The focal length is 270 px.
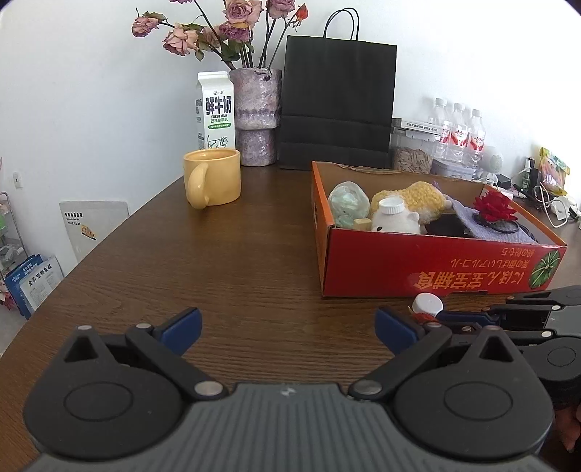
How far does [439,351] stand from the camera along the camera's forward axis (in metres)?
0.073

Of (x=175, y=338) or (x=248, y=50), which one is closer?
(x=175, y=338)

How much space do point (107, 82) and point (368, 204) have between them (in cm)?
88.6

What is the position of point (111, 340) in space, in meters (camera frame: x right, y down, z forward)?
(-0.064, 0.036, 0.078)

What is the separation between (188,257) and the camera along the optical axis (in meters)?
0.294

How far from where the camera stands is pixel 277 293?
0.249 meters

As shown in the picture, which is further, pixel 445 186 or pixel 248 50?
pixel 248 50

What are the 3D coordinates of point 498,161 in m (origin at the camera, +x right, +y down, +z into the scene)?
(0.606, -0.233, 0.584)

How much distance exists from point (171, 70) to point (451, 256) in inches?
31.53

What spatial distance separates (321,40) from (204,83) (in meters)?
0.277

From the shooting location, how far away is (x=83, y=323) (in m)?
0.190

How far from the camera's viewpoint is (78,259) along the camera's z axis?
99.1cm

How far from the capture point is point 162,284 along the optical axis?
0.821 ft

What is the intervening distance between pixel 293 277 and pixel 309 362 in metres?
0.102

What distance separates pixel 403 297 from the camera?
24.0cm

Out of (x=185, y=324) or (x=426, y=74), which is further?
(x=426, y=74)

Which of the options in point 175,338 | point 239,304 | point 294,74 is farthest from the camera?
point 294,74

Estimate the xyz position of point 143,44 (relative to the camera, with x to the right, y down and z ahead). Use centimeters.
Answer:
(-43.4, -59.4, 56.0)

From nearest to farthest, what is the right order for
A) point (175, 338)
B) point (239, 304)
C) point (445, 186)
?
point (175, 338), point (239, 304), point (445, 186)

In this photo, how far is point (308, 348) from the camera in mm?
194

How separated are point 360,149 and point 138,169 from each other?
68.2 cm

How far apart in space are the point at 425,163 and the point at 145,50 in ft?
2.786

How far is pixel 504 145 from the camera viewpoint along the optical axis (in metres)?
0.612
